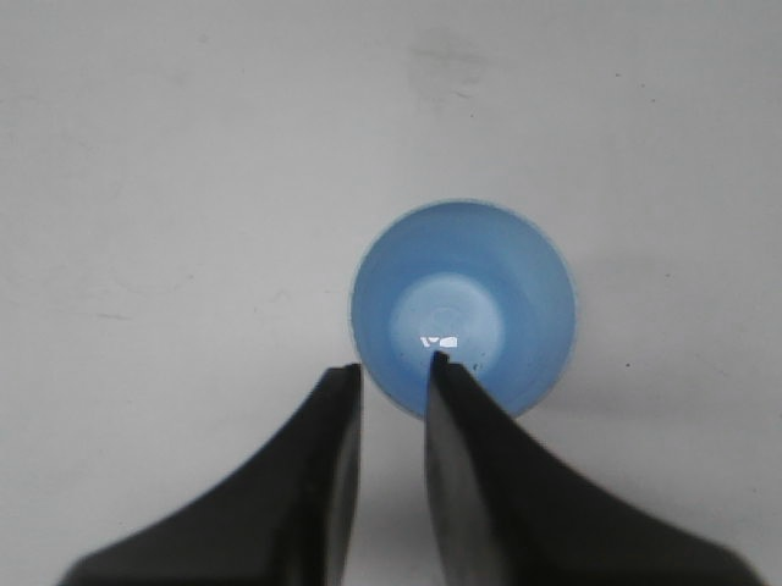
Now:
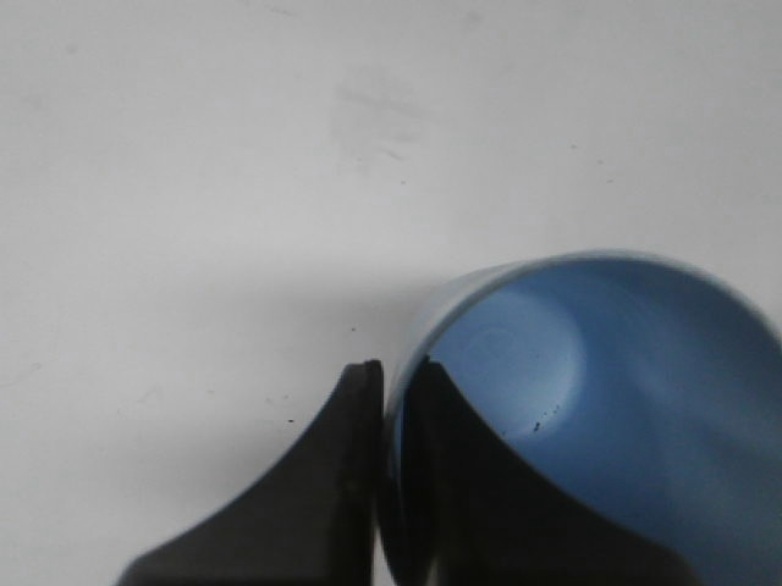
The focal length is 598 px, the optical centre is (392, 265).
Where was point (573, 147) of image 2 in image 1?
[615, 75]
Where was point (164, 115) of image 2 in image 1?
[278, 80]
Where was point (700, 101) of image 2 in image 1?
[725, 28]
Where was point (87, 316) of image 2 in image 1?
[227, 237]
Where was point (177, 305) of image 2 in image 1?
[296, 225]
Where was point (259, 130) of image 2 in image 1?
[352, 85]
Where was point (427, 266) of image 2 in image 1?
[497, 182]
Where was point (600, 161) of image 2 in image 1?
[641, 84]
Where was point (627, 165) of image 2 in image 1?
[665, 85]
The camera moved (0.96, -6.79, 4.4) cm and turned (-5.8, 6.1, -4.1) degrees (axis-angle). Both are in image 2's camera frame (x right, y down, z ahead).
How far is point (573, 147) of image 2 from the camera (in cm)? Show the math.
In image 1: (615, 75)
Lens distortion: small
With the camera's turn undone = (615, 75) rotated by (5.8, -6.1, 4.1) degrees = (567, 28)
Shift in y = 28 - 147 = -119 px
Pixels from centre = 28 - 265 = -237 px
Depth = (focal length * move down - pixels from centre * move ahead) / shift = (598 * (-6.79) - (-237) * 4.4) / (-119) = (-4060.42 - (-1042.8)) / (-119) = -3017.62 / (-119) = 25.4 cm
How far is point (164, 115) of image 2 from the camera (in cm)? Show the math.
In image 1: (278, 80)
Lens distortion: small
With the camera's turn undone = (278, 80) rotated by (5.8, -6.1, 4.1) degrees = (221, -5)
Shift in y = -5 - 115 = -120 px
Pixels from centre = -5 - 265 = -270 px
Depth = (focal length * move down - pixels from centre * move ahead) / shift = (598 * (-6.79) - (-270) * 4.4) / (-120) = (-4060.42 - (-1188)) / (-120) = -2872.42 / (-120) = 23.9 cm
